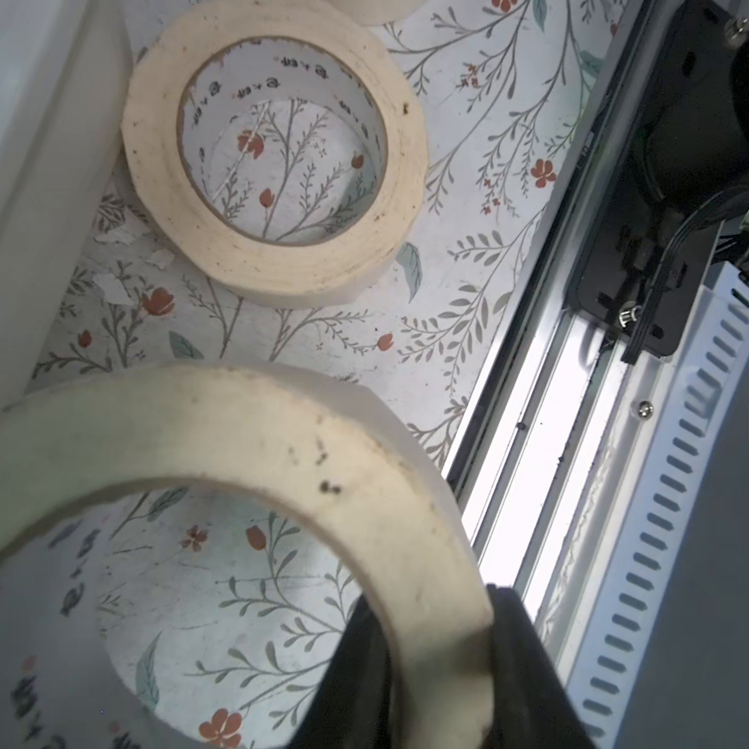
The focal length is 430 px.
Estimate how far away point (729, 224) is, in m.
0.259
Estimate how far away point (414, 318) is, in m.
0.219
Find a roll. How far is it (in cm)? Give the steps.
Pixel: (258, 56)
Endpoints: (190, 257), (367, 31)
Size in pixels = √((367 − 190)² + (257 − 31)²) = 287 px
Actual size ≈ 11.8 cm
Depth = focal length × actual size / size in pixels = 430 × 11.8 / 287 = 17.7 cm
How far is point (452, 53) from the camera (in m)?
0.229
